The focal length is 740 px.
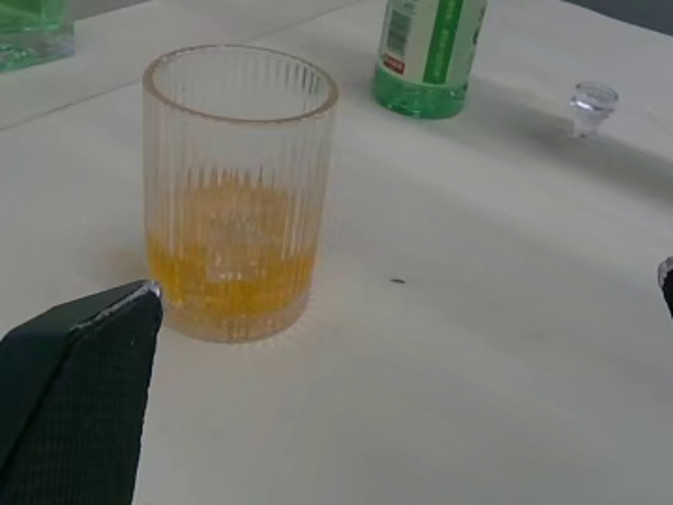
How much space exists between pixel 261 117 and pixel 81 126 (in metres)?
0.18

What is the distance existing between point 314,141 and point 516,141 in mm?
259

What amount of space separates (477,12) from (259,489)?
1.046ft

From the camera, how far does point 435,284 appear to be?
350mm

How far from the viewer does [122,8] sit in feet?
1.85

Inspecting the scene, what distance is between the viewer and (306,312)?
321 millimetres

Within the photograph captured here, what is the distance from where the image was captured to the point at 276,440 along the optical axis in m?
0.26

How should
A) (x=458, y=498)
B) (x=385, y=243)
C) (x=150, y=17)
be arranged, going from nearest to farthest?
(x=458, y=498)
(x=385, y=243)
(x=150, y=17)

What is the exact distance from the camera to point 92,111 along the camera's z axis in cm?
44.4

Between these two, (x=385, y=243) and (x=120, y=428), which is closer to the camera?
(x=120, y=428)

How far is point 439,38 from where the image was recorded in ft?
1.47

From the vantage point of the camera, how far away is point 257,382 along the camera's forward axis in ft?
0.94

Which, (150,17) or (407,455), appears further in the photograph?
(150,17)

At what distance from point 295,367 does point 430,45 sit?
0.801ft

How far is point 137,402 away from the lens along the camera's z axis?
92 millimetres

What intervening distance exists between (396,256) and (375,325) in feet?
0.18

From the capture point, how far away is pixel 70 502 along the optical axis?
7.1cm

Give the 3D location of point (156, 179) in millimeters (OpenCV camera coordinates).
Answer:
(-65, -27, 268)

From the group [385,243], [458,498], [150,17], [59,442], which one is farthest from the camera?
[150,17]

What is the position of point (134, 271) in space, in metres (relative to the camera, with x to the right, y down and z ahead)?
(-0.089, 0.008, 0.325)

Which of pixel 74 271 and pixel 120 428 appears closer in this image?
pixel 120 428

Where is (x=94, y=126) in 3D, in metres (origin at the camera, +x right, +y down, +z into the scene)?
(-0.141, -0.073, 0.430)
